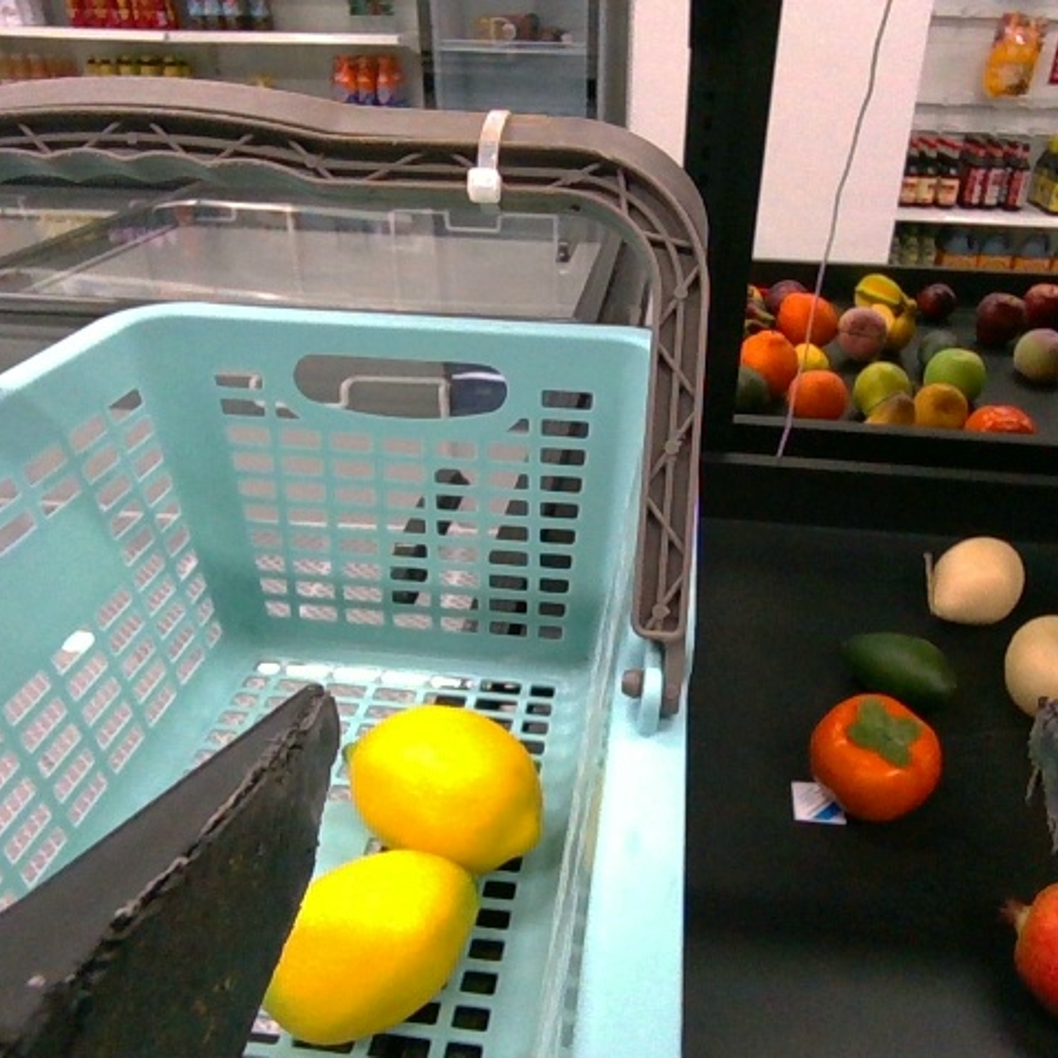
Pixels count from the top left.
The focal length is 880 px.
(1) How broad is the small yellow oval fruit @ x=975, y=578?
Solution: 8.2 cm
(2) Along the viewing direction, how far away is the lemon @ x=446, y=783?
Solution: 35.7 cm
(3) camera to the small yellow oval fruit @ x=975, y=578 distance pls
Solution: 78.8 cm
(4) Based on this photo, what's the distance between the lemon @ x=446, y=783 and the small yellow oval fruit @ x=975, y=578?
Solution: 59.0 cm
